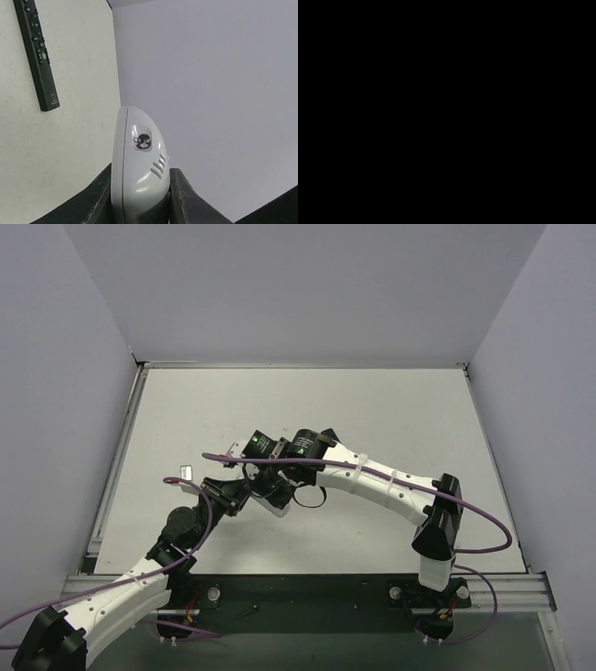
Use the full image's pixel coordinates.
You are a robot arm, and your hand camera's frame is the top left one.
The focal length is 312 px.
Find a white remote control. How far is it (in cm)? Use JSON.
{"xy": [139, 173], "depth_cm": 10.2}
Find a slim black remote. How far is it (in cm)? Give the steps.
Position in the image: (36, 50)
Edge pixels: (26, 52), (46, 47)
Span in pixels = √((46 − 26)² + (52 − 47)²) = 21 px
Actual span ≈ 2.7 cm
Distance = focal length × actual span / span in pixels = 312 × 2.7 / 21 = 40.1 cm
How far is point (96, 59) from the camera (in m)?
0.686
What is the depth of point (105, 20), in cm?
81.9
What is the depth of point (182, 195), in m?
0.103
